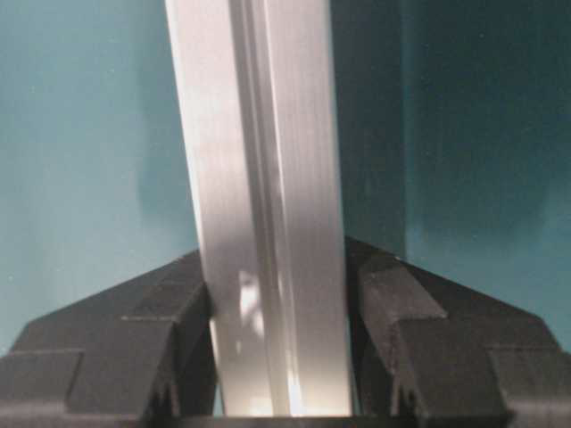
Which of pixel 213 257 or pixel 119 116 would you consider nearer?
pixel 213 257

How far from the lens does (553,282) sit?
0.17 meters

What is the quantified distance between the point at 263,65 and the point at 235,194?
24 mm

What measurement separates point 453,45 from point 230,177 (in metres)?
0.08

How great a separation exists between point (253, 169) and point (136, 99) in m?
0.07

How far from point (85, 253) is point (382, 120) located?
96 mm

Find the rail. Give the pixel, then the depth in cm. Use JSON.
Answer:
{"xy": [259, 160], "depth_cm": 11.1}

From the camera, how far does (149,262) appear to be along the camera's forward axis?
0.17 meters

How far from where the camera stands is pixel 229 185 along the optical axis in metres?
0.11

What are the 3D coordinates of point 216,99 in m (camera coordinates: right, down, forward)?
(-0.012, -0.022, 0.105)

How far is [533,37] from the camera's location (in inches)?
5.81

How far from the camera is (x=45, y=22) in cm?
15.3

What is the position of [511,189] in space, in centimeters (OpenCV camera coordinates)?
(6.4, -0.9, 16.1)

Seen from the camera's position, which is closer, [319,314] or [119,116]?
[319,314]

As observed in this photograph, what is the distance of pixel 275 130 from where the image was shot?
0.354ft

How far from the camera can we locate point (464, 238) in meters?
0.17

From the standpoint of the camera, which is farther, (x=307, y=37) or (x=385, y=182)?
(x=385, y=182)

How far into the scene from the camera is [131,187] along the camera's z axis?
0.551 feet
